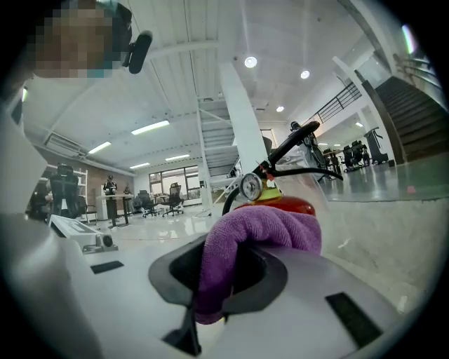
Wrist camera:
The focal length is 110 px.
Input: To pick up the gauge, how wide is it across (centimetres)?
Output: 3.2 centimetres
